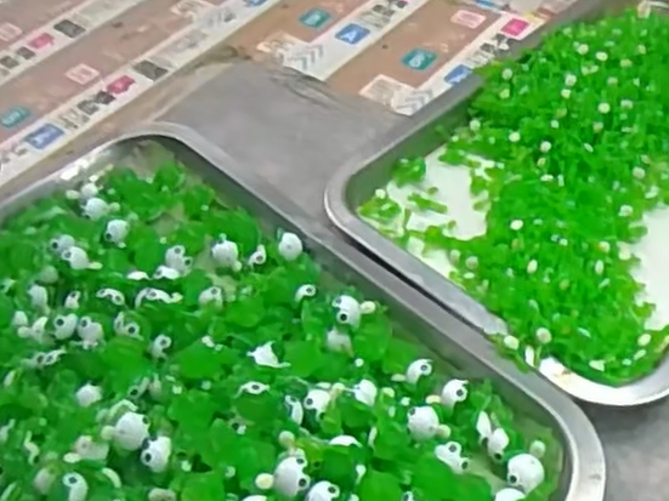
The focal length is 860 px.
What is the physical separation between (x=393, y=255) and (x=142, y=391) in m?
0.132

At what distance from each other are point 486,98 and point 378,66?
0.096m

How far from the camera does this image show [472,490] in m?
0.344

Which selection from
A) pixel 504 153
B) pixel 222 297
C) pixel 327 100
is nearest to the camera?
pixel 222 297

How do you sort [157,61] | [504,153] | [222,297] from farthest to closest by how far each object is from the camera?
[157,61] → [504,153] → [222,297]

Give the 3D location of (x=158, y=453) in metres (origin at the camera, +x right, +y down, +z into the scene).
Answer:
(-0.071, 0.082, 0.367)

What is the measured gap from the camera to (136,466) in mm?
370

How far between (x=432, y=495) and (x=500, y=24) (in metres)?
0.350

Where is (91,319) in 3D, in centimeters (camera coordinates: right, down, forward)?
(-11.4, 3.2, 42.6)

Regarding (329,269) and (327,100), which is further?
(327,100)

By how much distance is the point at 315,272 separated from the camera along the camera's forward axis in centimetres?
43.5

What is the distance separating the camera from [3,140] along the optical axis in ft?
1.866

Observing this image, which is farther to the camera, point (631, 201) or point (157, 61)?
point (157, 61)

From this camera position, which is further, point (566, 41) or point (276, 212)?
point (566, 41)

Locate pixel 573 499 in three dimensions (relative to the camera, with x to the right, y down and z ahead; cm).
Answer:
(9.1, 9.4, 32.6)

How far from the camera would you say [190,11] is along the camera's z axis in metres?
0.644

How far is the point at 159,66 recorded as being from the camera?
600mm

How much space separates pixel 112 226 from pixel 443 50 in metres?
0.243

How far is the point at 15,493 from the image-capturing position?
1.191 ft

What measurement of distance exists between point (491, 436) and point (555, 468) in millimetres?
30

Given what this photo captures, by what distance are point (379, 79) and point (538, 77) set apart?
0.109 m

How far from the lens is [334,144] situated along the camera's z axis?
1.687 feet

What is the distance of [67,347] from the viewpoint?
1.383 ft
